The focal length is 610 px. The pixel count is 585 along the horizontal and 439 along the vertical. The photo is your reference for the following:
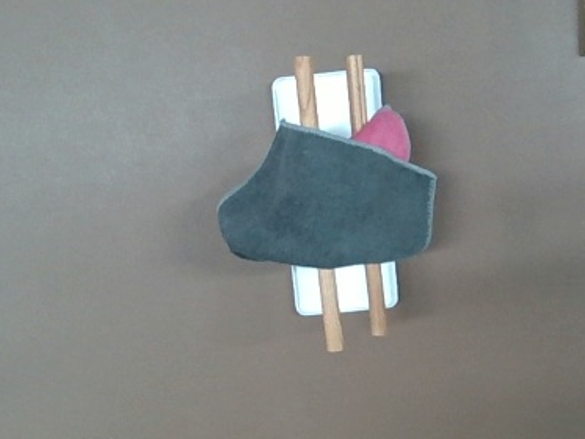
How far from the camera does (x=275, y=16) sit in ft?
1.978

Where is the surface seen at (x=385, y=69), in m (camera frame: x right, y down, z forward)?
(0.092, -0.147, 0.602)

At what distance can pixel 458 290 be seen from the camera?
2.036 ft

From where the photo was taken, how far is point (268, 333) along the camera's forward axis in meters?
0.638

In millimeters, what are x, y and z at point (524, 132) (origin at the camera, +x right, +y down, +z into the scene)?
(233, -87, 599)

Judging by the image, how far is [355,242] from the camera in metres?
0.495

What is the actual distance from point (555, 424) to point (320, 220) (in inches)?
14.61

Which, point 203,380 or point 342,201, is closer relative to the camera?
point 342,201

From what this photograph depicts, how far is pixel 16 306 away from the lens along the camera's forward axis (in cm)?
65.2

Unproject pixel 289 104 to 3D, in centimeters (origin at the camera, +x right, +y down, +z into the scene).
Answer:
(-0.2, -11.2, 60.3)

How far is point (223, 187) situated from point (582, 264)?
0.379 meters

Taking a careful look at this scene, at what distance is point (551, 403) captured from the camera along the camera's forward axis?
0.626 meters

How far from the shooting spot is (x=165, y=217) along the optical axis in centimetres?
63.2

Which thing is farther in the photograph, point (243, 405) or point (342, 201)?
point (243, 405)

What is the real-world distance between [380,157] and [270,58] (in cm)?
18.6

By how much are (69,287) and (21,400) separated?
139 mm

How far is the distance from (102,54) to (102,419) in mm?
381

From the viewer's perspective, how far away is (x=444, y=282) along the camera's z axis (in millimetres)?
621

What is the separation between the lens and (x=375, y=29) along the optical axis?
0.598 meters

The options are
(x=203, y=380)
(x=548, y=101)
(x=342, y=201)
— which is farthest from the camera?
(x=203, y=380)

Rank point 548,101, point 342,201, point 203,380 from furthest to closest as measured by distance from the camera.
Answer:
1. point 203,380
2. point 548,101
3. point 342,201

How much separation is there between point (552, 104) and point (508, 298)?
0.202m
